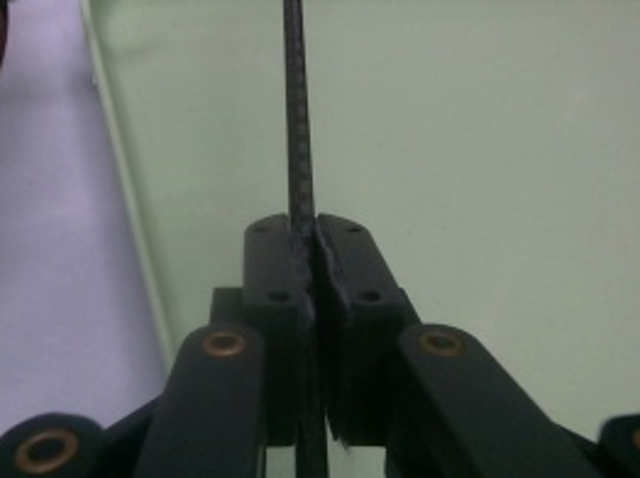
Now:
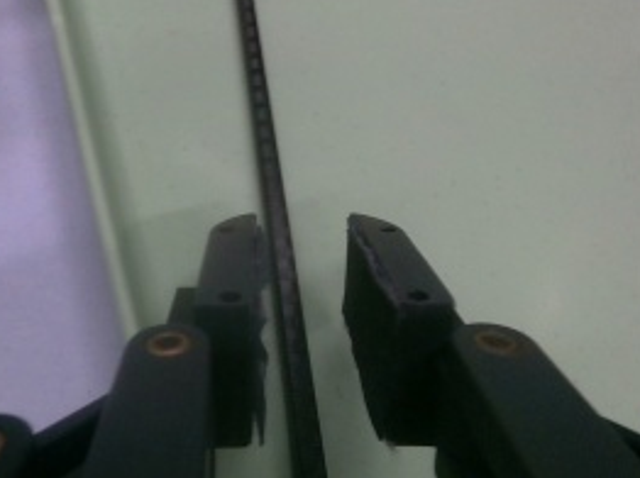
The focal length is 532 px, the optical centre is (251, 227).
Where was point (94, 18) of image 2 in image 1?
[130, 98]
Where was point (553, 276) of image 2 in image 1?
[489, 306]
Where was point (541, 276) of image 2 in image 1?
[479, 305]
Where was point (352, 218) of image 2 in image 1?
moved
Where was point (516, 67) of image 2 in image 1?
[463, 137]
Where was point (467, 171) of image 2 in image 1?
[422, 221]
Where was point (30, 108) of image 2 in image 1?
[81, 168]
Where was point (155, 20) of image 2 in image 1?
[177, 100]
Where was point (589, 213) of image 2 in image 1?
[520, 255]
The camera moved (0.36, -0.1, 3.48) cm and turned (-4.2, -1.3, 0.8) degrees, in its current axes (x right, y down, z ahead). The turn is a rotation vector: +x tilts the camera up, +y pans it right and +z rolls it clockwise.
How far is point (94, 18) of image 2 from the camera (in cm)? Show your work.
Same point in image 1: (130, 98)
Lens distortion: small
Without the rotation = (130, 98) rotated by (4.2, 1.3, -0.8) degrees = (138, 58)
Shift in x = 138 - 94 = 44 px
Pixels from centre = 138 - 251 = -113 px
Depth = (focal length × move right - pixels from centre × move ahead) / shift = (532 × 0.36 - (-113) × 3.48) / 44 = (191.52 - (-393.24)) / 44 = 584.76 / 44 = 13.3 cm
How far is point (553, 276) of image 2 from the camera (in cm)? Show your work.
Same point in image 1: (489, 306)
Lens distortion: small
Without the rotation = (489, 306) rotated by (4.2, 1.3, -0.8) degrees = (502, 264)
Shift in x = 502 - 553 = -51 px
Pixels from centre = 502 - 251 = 251 px
Depth = (focal length × move right - pixels from centre × move ahead) / shift = (532 × 0.36 - 251 × 3.48) / (-51) = (191.52 - 873.48) / (-51) = -681.96 / (-51) = 13.4 cm
